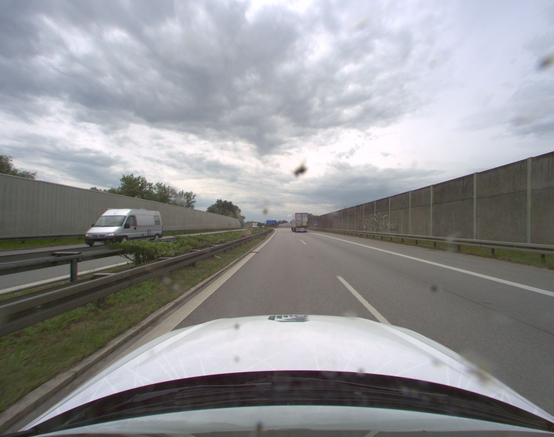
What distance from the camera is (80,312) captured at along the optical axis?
12.2 feet

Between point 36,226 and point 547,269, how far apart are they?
89.7 ft

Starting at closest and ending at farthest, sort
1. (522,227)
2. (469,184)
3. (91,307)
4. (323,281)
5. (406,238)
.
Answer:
(91,307), (323,281), (522,227), (469,184), (406,238)

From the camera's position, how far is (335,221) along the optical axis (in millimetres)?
49699

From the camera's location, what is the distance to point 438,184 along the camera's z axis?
54.3 feet

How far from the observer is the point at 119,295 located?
15.1 feet

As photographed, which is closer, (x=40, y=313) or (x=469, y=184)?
(x=40, y=313)

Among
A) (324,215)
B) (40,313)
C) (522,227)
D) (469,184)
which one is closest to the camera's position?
(40,313)

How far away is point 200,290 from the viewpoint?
5.81 meters

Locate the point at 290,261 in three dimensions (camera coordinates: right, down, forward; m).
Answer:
(0.60, 1.80, 10.24)

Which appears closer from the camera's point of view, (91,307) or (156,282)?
(91,307)

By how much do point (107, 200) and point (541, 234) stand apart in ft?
102

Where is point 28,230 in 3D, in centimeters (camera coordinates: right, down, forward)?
(-1680, 79, 1713)

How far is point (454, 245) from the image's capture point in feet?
45.4

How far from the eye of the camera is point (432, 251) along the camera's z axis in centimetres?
1270

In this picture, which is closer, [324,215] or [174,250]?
[174,250]

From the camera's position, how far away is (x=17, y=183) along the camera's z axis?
53.9ft

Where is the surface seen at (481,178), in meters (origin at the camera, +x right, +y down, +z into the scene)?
(11.10, -2.16, 12.90)

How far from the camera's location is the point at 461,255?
11.2m

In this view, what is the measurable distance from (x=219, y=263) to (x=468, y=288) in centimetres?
734

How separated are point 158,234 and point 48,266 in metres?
14.7

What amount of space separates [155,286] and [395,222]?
891 inches

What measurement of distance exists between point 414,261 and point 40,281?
11.4m
